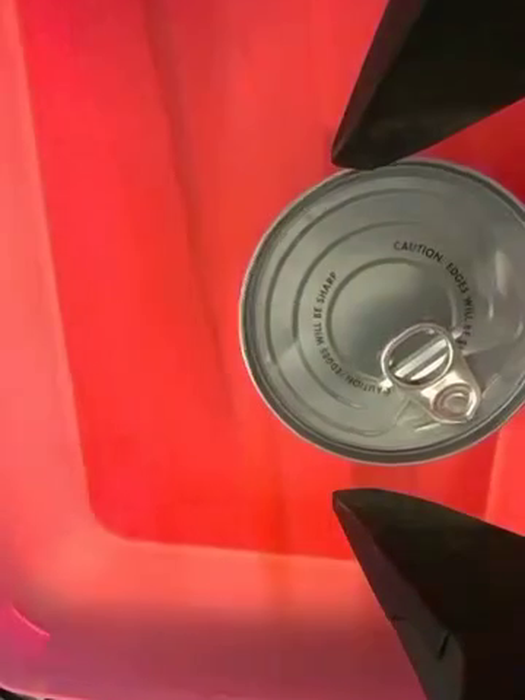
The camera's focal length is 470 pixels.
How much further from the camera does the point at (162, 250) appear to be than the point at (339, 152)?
66 millimeters
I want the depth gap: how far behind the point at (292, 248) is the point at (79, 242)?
50 millimeters
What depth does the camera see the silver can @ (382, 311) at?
124 millimeters
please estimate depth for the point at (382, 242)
120 millimeters
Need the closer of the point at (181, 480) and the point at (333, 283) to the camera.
the point at (333, 283)
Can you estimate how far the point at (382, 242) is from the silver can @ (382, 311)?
17 millimeters
